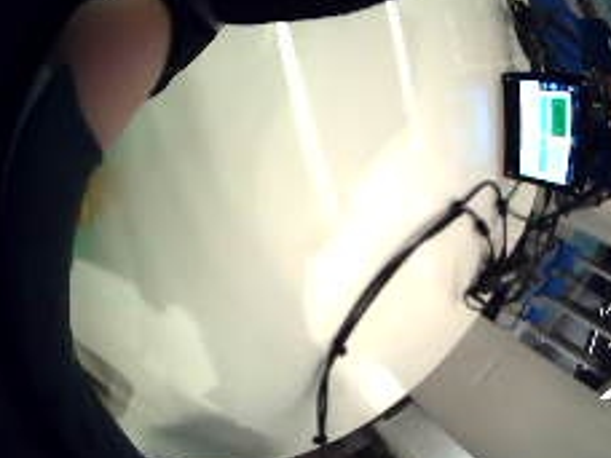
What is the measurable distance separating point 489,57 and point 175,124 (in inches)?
10.71

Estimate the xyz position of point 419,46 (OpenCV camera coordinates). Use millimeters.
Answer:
(69, -121, 96)

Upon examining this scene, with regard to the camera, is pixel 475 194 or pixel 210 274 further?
pixel 475 194

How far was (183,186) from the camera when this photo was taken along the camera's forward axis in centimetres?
8.6

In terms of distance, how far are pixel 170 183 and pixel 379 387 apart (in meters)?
0.31

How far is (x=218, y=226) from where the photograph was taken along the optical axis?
0.10 m

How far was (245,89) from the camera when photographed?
8.1 centimetres

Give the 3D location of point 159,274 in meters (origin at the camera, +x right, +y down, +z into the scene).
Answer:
(-0.074, 0.023, 0.094)

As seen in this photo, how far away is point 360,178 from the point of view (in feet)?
0.38

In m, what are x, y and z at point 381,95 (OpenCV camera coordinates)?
(0.040, -0.075, 0.102)

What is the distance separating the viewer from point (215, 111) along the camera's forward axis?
0.263 ft

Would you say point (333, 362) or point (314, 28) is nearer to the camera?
point (314, 28)

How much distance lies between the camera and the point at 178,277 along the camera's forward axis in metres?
0.10

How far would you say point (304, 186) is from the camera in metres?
0.11

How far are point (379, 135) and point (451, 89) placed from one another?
0.279 ft

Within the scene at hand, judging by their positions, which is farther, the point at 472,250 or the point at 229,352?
the point at 472,250

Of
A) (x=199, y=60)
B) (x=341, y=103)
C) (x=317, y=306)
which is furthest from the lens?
(x=317, y=306)

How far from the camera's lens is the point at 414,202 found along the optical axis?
137 mm

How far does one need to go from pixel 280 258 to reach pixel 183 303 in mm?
59

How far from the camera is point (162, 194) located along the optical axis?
0.08 meters

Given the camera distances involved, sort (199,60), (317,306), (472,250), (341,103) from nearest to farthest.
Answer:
1. (199,60)
2. (341,103)
3. (317,306)
4. (472,250)

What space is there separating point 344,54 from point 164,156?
0.10 meters

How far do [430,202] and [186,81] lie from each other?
0.17m
